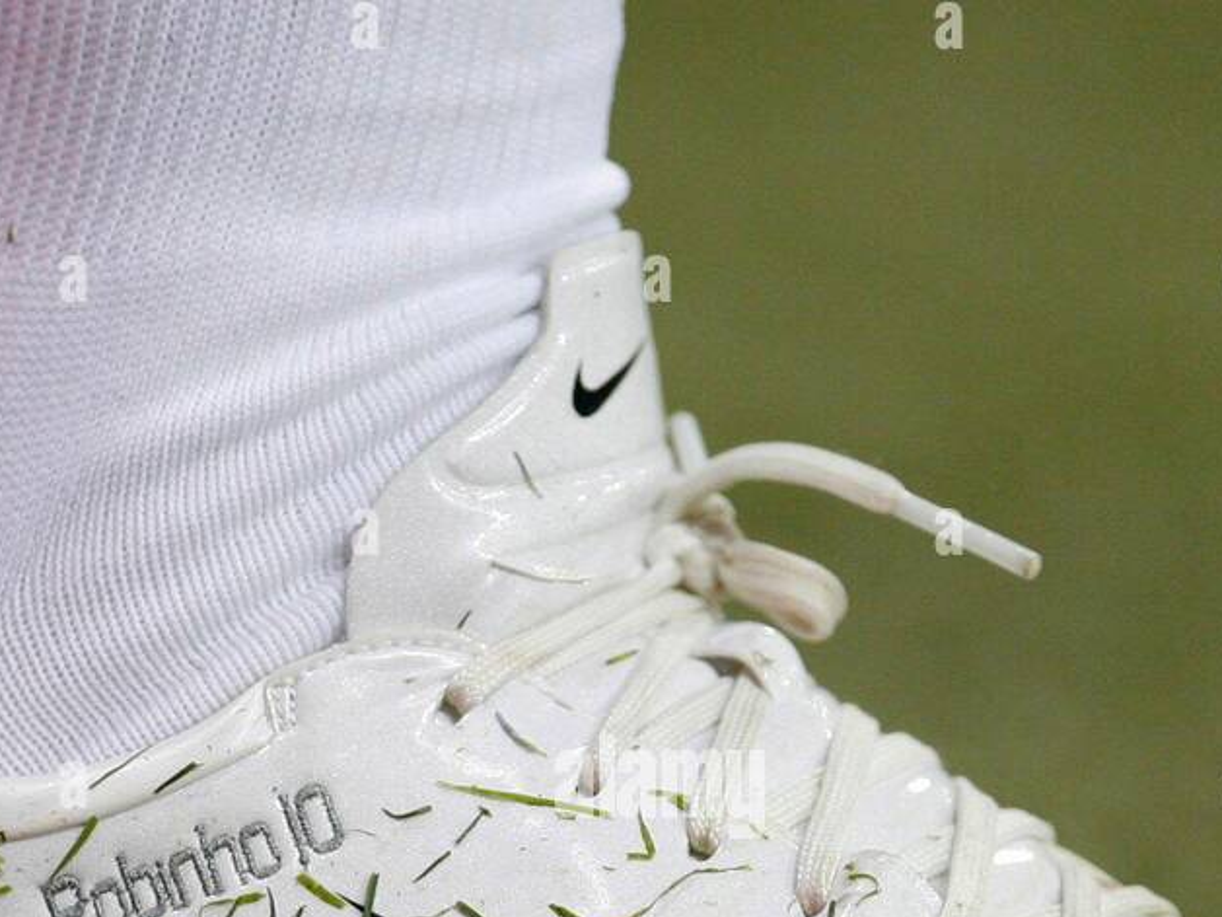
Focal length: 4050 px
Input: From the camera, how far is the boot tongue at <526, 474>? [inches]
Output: 19.7 in
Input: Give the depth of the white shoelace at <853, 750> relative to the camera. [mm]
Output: 497 mm
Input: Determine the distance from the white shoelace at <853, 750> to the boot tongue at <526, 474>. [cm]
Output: 5.3 cm
